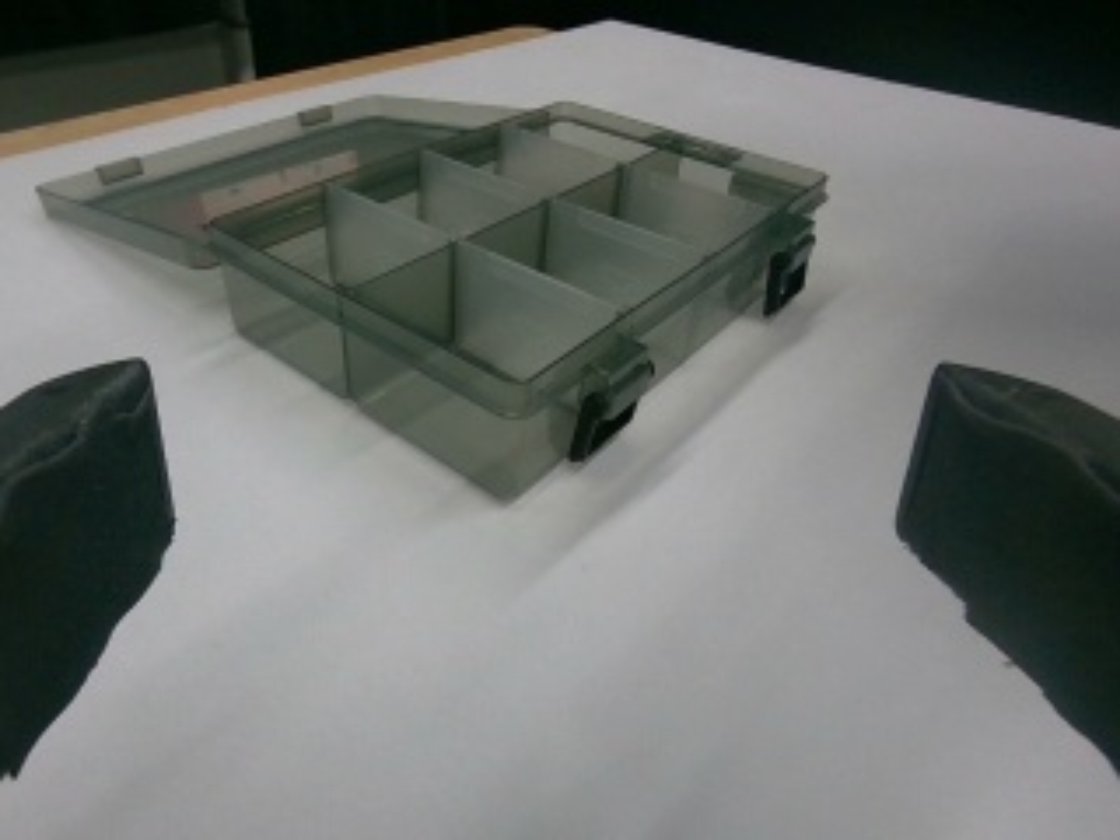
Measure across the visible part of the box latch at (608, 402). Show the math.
Real size ≈ 3.5 cm
Edge pixels: (580, 460), (636, 347)
Size in pixels = √((636 - 580)² + (460 - 347)²) = 126 px
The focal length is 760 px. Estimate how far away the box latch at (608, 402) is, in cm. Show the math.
Distance from the camera = focal length · real size / size in pixels = 760 · 3.5 / 126 = 21.1 cm
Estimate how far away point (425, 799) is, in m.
0.147
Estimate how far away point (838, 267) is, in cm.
32.9
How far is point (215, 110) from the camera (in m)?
0.473
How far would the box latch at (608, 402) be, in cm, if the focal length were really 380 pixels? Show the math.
Distance from the camera = focal length · real size / size in pixels = 380 · 3.5 / 126 = 10.6 cm
